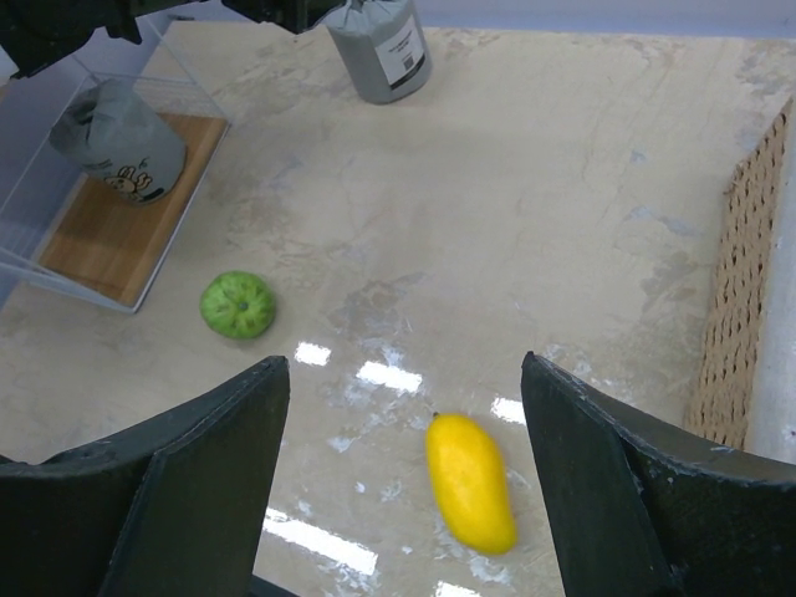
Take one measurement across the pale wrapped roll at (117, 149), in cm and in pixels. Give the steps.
Actual span: about 11.1 cm
Opposite edges: (97, 178), (150, 106)
Span in the image = sqrt((150 - 97)^2 + (178 - 106)^2) = 89 px
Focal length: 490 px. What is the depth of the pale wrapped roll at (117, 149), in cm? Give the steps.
Depth = focal length * actual span / span in the image = 490 * 11.1 / 89 = 61.1 cm
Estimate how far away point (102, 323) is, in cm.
61.8
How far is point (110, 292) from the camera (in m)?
0.617
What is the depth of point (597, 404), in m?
0.100
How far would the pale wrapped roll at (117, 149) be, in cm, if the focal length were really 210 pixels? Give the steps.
Depth = focal length * actual span / span in the image = 210 * 11.1 / 89 = 26.2 cm
